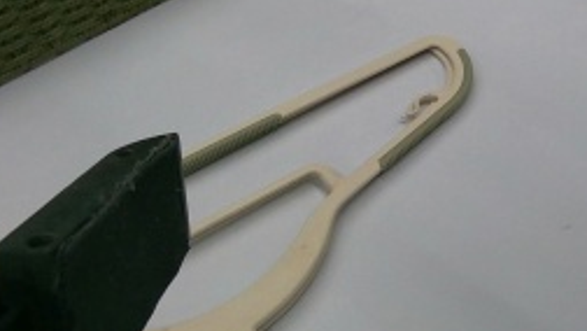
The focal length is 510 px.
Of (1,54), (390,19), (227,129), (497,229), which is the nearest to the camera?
(497,229)

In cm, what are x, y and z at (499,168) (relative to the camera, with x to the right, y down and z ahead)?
(11.2, 0.2, 26.4)

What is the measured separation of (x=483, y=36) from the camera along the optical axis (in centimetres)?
34.9

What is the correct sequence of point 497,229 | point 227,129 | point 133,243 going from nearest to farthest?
point 133,243, point 497,229, point 227,129

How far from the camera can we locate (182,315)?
24.7cm

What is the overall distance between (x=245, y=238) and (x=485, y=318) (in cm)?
12.4

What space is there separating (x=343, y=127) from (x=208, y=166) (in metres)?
0.085

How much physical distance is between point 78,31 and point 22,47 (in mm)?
45

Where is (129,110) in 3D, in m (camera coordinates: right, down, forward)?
(-0.115, -0.039, 0.374)

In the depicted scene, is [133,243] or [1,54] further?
[1,54]

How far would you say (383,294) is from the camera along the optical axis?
0.755ft

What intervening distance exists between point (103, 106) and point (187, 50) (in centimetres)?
8.0

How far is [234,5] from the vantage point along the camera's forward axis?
18.11 inches

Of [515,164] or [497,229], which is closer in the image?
[497,229]

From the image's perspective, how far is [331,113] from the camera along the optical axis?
0.326 meters

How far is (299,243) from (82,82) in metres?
0.252

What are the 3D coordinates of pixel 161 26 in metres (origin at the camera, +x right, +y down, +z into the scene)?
(-0.115, -0.123, 0.457)

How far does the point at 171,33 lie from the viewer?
444 millimetres

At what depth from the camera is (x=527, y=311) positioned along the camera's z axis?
20.9 centimetres

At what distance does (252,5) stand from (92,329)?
1.366 feet

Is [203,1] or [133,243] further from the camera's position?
[203,1]

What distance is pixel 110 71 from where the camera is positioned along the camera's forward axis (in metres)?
0.419

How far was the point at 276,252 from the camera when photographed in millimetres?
260
